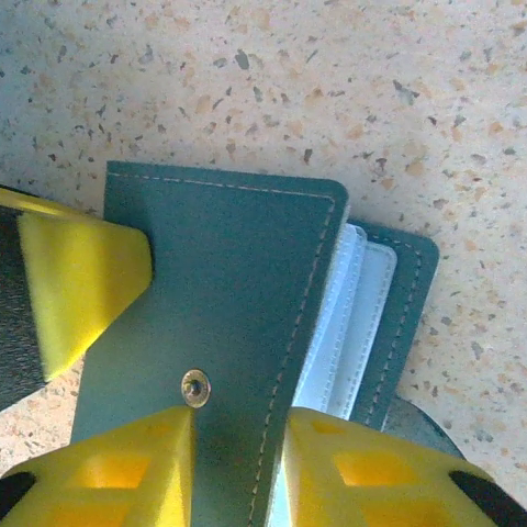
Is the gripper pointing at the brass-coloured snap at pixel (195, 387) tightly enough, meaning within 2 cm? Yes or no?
yes
